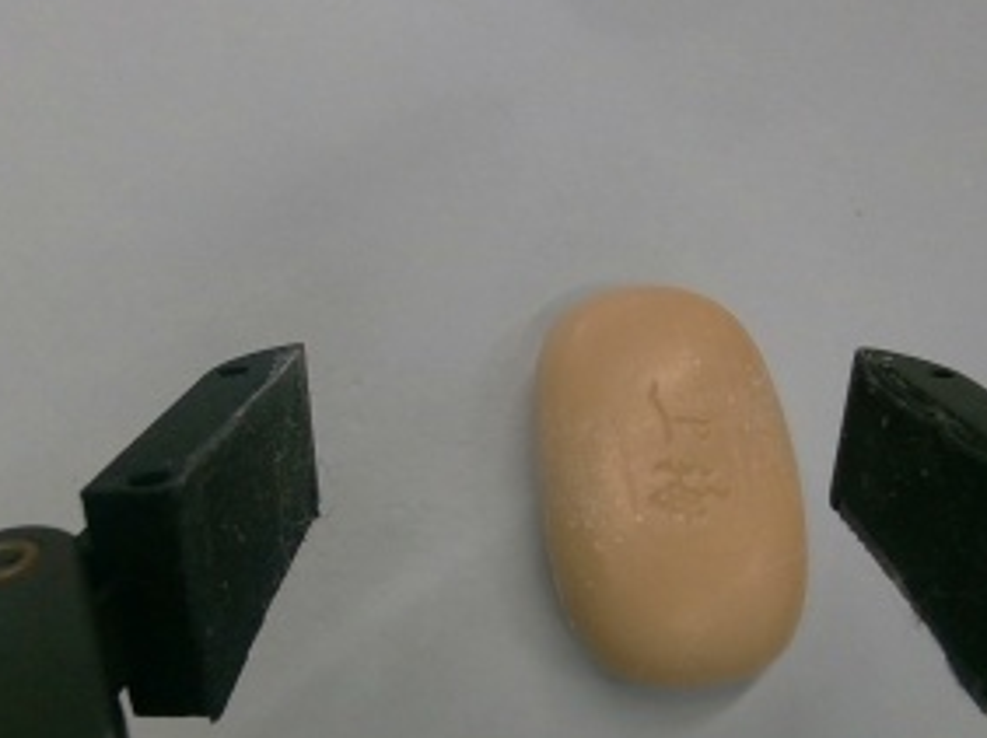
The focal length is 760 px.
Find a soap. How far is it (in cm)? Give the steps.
Pixel: (670, 484)
Edges: (650, 288), (689, 682)
Apparent size = √((689 − 650)² + (682 − 288)²) = 396 px
True size ≈ 8.8 cm
Distance from the camera = focal length × true size ÷ apparent size = 760 × 8.8 ÷ 396 = 16.9 cm
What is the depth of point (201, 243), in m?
0.198
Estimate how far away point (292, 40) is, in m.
0.225
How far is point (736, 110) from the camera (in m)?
0.231
